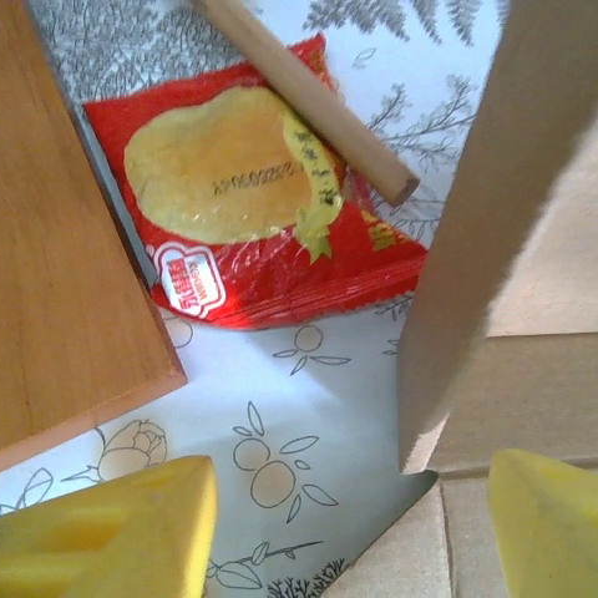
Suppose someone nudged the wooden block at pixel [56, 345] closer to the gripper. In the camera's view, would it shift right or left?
right
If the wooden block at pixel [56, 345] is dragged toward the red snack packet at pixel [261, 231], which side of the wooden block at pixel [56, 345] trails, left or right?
left
